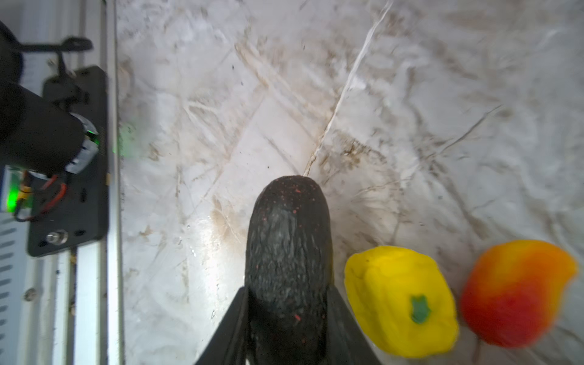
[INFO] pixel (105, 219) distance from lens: 8 in
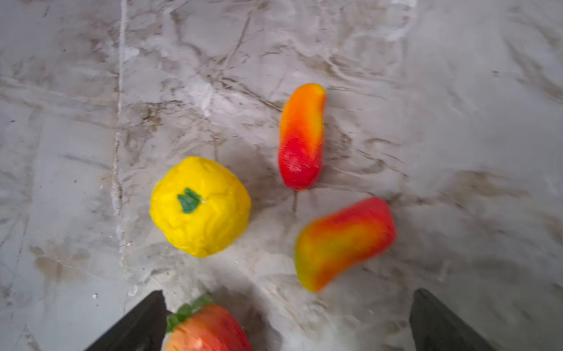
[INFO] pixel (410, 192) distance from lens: 8 in
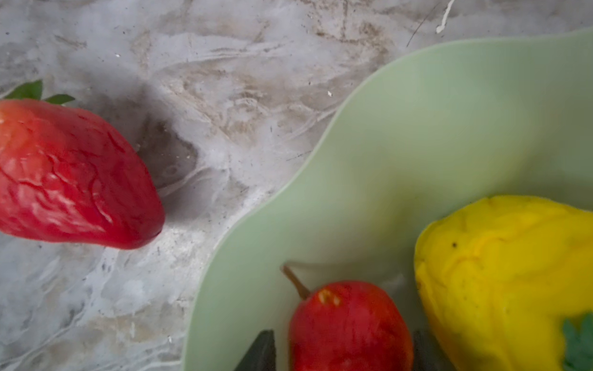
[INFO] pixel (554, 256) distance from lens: 3 in
